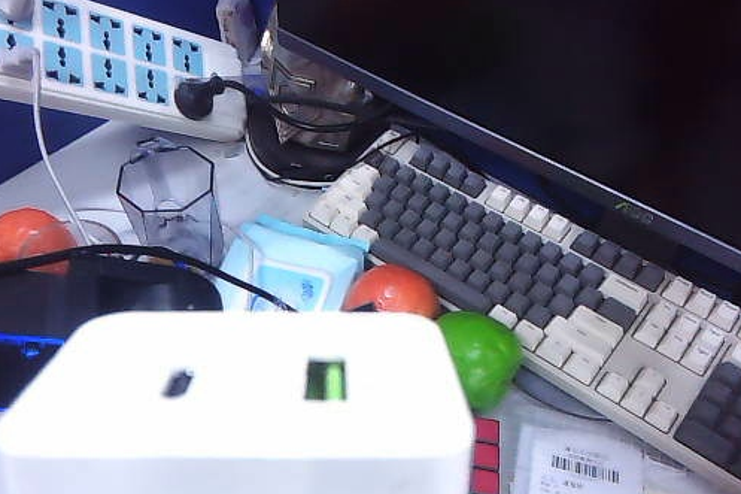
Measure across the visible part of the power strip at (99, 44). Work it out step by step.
Physical span ≈ 10.3 cm
Opposite edges: (87, 113), (107, 6)
Span in the image = √((107 − 87)² + (113 − 6)²) = 109 px
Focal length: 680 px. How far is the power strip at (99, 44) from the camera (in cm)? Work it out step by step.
Distance from the camera = focal length × physical span ÷ span in the image = 680 × 10.3 ÷ 109 = 64.3 cm
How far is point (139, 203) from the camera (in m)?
0.59
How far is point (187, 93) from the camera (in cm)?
65.7
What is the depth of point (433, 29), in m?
0.44
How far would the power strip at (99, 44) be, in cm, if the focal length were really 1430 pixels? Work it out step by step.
Distance from the camera = focal length × physical span ÷ span in the image = 1430 × 10.3 ÷ 109 = 135.1 cm
